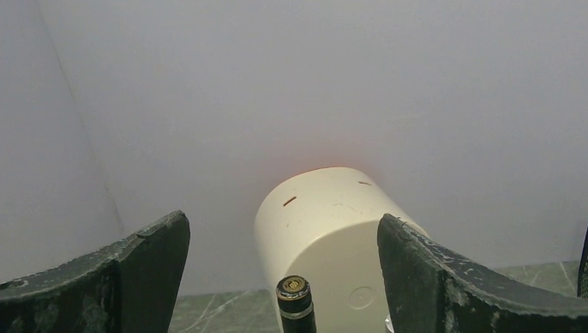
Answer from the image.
What is the distance between the camera and the point at 543,103? (in centimetres) A rough figure will do. 58 centimeters.
What is the distance between the camera and the point at 429,302? (in centimetres) A rough figure will do. 9 centimeters.
What is the distance between the camera and the point at 273,80? (in centimetres) A rough figure will do. 58 centimeters.
What is the distance between the camera and the point at 251,142? (in centimetres) A rough figure will do. 62 centimeters.
What is the distance between the camera and the point at 263,74? (in centimetres) A rough figure will do. 58 centimeters.
What is the distance between the camera and the point at 93,177? (in centimetres) A rough figure will do. 63 centimeters.
Give me the range from the camera to the point at 453,164. (in centimetres) A rough figure will do. 62 centimeters.
